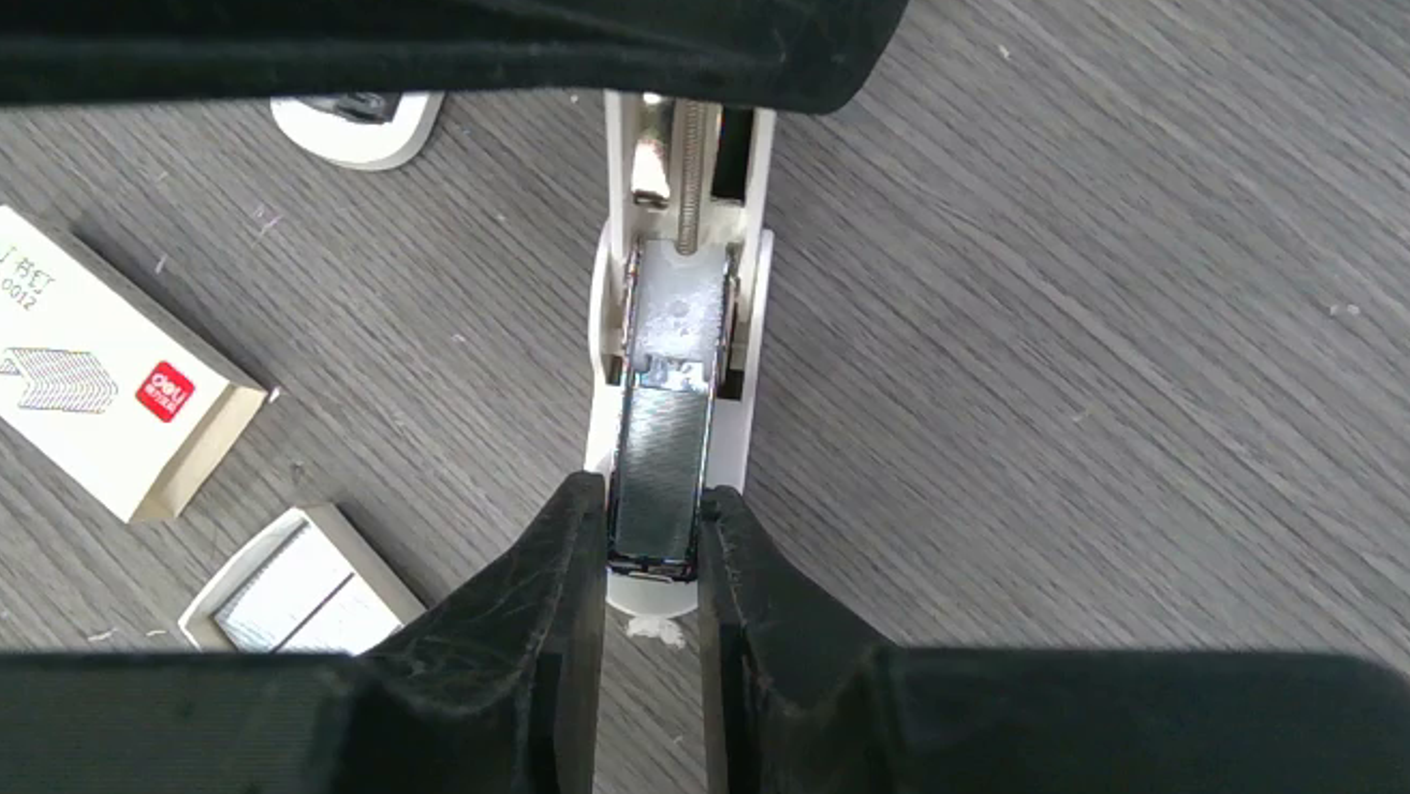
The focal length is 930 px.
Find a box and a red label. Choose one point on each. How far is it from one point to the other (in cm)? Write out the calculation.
Box: pixel (41, 331), depth ≈ 16.1 cm
Red label: pixel (168, 387), depth ≈ 15.8 cm
Offset in the image plane ≈ 2.6 cm
Depth offset = 16.1 - 15.8 = 0.3 cm
Straight-line distance = √(offset in the image plane² + depth offset²) = √(2.6² + 0.3²) = 2.6 cm
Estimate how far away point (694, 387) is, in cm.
14.3
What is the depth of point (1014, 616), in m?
0.159
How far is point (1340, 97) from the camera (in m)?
0.160
